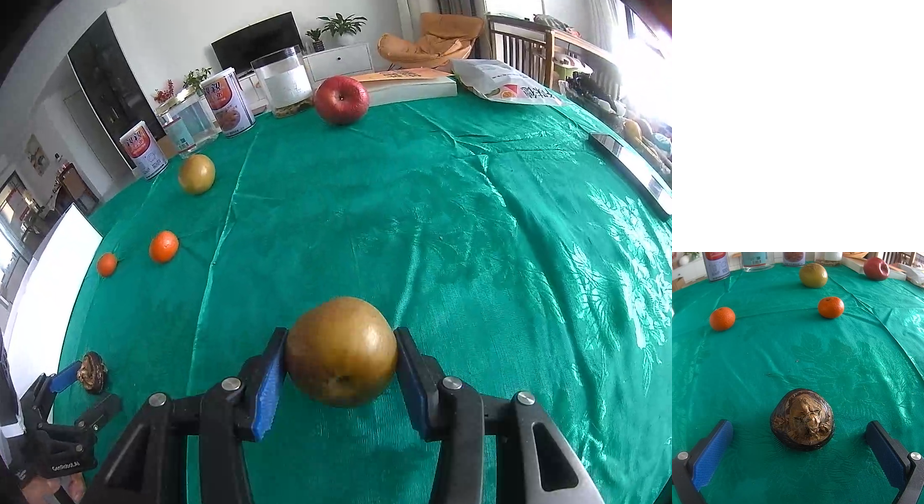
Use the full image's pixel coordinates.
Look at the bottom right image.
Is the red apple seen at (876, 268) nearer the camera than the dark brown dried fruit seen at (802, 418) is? No.
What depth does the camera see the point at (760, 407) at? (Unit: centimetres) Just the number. 12.4
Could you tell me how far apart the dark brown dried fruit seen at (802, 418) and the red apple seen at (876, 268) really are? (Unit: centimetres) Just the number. 39.4
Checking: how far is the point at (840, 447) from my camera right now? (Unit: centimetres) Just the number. 10.4
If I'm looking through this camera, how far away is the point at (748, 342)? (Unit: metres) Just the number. 0.169
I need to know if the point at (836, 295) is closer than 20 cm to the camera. No.
